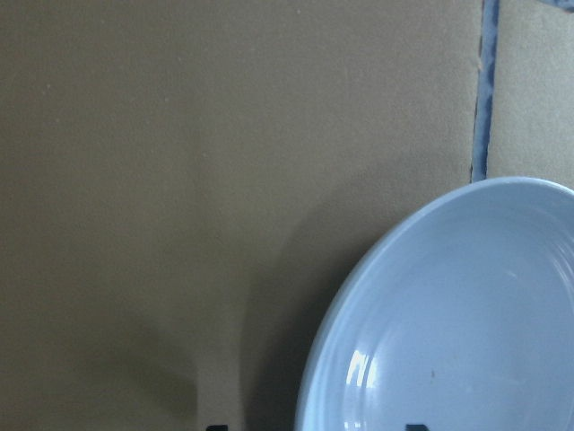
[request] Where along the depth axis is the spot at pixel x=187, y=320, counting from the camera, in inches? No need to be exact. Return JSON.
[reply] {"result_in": 6}
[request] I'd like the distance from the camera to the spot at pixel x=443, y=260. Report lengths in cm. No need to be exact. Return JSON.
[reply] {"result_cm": 19}
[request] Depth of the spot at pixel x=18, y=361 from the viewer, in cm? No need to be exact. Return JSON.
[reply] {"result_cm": 14}
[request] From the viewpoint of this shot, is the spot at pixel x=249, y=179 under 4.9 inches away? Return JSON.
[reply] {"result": false}
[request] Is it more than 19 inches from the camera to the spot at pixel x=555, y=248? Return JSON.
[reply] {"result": false}
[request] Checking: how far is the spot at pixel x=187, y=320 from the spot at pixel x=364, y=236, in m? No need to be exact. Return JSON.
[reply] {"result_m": 0.08}
